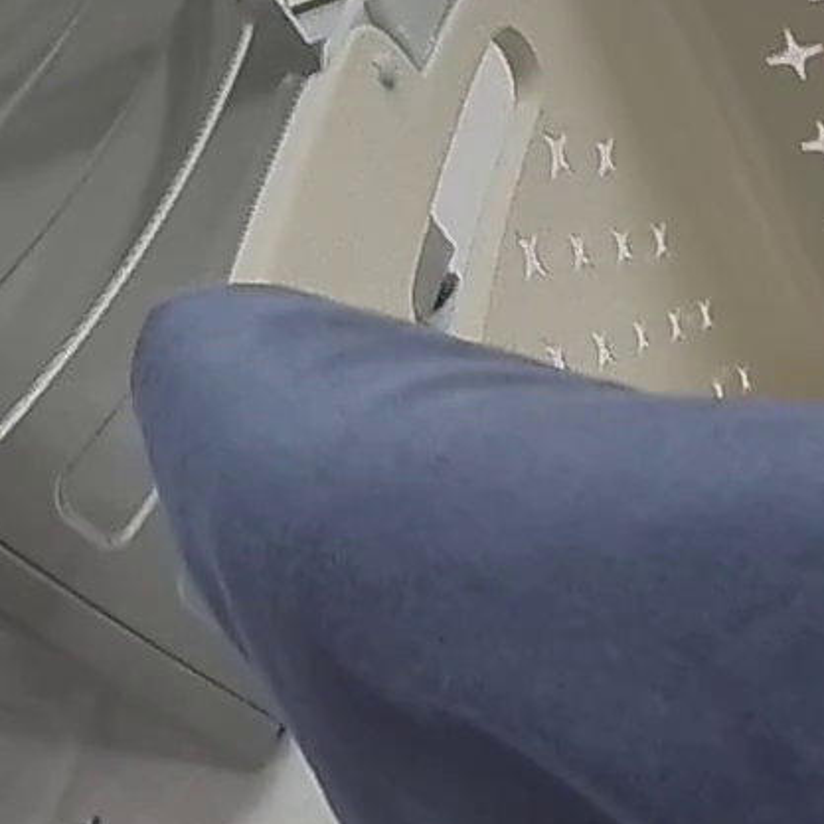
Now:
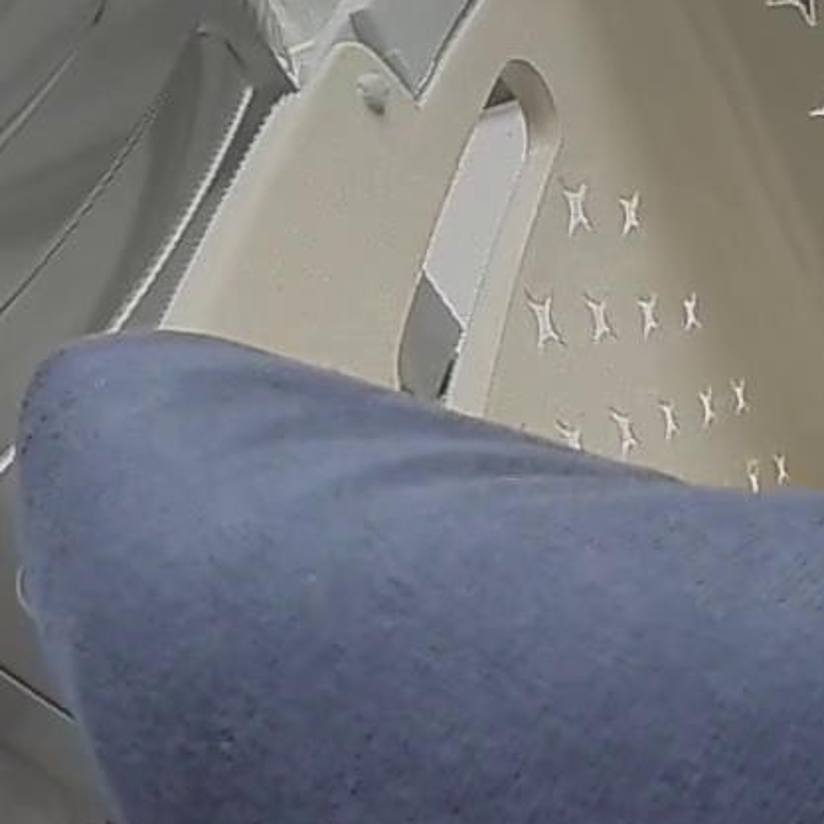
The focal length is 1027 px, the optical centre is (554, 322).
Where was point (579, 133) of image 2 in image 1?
[560, 87]
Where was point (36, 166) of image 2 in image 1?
[57, 111]
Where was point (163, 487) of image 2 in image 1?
[265, 400]
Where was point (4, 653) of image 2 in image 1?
[47, 558]
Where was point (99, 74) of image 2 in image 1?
[111, 20]
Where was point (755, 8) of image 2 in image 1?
out of view
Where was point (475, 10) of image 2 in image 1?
out of view
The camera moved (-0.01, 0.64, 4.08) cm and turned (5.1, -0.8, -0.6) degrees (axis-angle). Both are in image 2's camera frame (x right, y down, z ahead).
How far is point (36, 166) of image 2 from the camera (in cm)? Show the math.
In image 1: (57, 111)
Lens distortion: too large to triangulate
Estimated depth ~ 40.9 cm
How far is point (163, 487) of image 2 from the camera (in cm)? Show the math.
In image 1: (265, 400)
Lens distortion: too large to triangulate
Estimated depth ~ 9.3 cm
